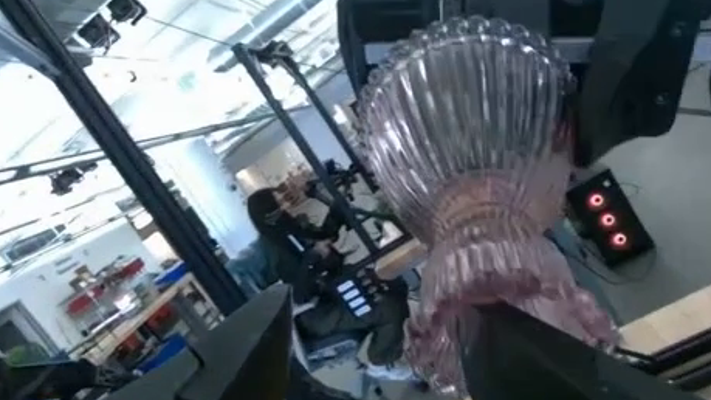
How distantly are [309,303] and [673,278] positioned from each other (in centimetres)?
166.4

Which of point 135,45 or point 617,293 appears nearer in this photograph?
point 617,293

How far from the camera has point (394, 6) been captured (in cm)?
22.5

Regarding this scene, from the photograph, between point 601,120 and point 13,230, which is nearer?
point 601,120

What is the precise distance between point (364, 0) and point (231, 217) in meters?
4.477

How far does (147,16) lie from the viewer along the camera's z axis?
12.429 feet

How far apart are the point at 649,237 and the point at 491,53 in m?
2.819

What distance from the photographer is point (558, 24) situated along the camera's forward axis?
0.658ft

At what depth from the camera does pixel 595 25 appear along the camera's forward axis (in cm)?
19.8

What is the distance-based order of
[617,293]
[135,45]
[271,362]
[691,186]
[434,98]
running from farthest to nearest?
[135,45], [691,186], [617,293], [434,98], [271,362]

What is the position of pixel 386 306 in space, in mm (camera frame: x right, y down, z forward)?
(133, 466, 2196)

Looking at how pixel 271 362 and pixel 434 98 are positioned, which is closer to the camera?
pixel 271 362

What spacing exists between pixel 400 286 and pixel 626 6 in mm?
2058

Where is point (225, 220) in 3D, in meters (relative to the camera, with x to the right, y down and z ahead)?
(-1.183, 0.192, 4.516)

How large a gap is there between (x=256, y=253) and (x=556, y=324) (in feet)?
8.638

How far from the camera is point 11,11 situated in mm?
666

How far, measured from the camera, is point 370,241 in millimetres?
2173

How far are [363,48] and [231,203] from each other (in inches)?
178.75

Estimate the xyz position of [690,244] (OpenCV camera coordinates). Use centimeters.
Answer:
(160.2, 21.5, 246.6)

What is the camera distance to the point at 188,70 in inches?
184.42

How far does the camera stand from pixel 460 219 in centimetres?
10.8

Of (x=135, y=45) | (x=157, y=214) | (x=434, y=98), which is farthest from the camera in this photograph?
(x=135, y=45)

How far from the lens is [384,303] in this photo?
2.174m
